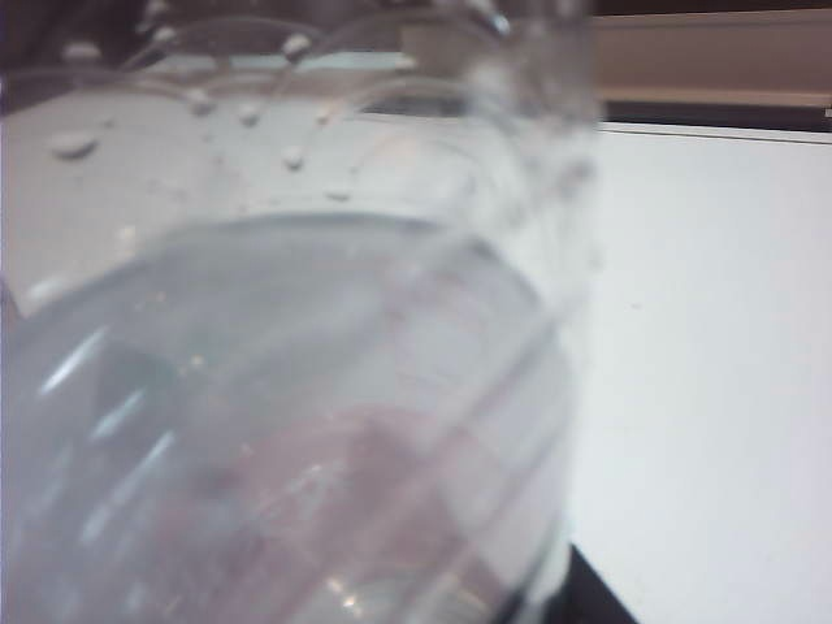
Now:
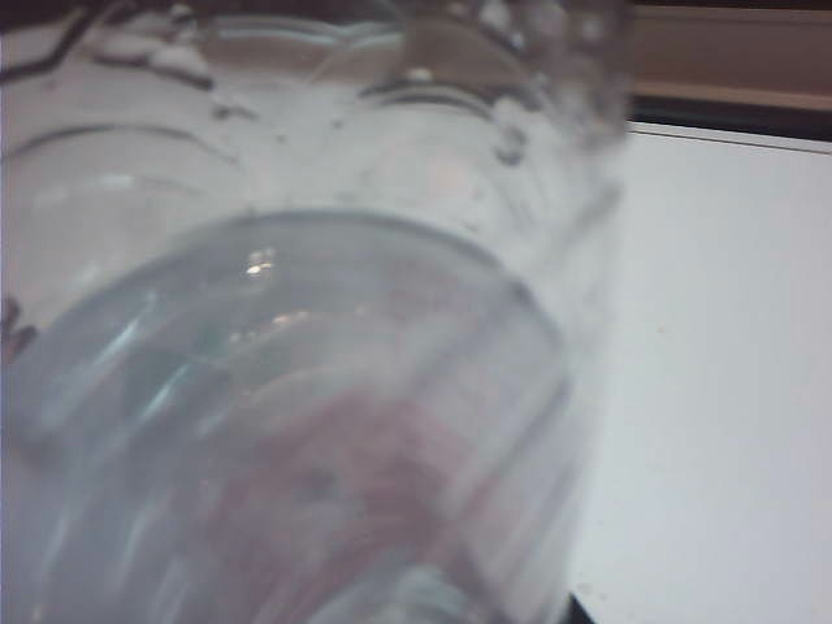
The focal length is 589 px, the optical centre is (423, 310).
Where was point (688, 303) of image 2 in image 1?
[668, 279]
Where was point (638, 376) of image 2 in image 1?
[614, 345]
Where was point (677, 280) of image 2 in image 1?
[659, 259]
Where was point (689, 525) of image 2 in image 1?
[656, 478]
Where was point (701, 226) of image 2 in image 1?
[686, 212]
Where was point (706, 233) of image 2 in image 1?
[691, 217]
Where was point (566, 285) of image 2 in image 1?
[550, 271]
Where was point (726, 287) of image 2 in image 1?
[707, 264]
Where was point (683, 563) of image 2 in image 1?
[647, 512]
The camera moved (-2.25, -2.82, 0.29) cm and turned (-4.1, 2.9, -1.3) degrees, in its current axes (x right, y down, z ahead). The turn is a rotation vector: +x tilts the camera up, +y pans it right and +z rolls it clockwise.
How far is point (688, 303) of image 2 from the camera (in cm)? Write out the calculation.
Same point in image 1: (668, 279)
Lens distortion: small
With the camera's turn undone = (668, 279) rotated by (4.1, -2.9, 1.3) degrees = (636, 243)
Shift in y = 243 - 303 = -60 px
Pixels from centre = 243 - 310 = -67 px
Depth = (focal length · move down - pixels from centre · move ahead) / shift = (589 · (-2.82) - (-67) · 0.29) / (-60) = (-1660.98 - (-19.43)) / (-60) = -1641.55 / (-60) = 27.4 cm
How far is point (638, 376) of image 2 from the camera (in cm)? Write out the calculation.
Same point in image 1: (614, 345)
Lens distortion: small
With the camera's turn undone = (614, 345) rotated by (4.1, -2.9, 1.3) degrees = (581, 307)
Shift in y = 307 - 376 = -69 px
Pixels from centre = 307 - 310 = -3 px
Depth = (focal length · move down - pixels from centre · move ahead) / shift = (589 · (-2.82) - (-3) · 0.29) / (-69) = (-1660.98 - (-0.87)) / (-69) = -1660.11 / (-69) = 24.1 cm
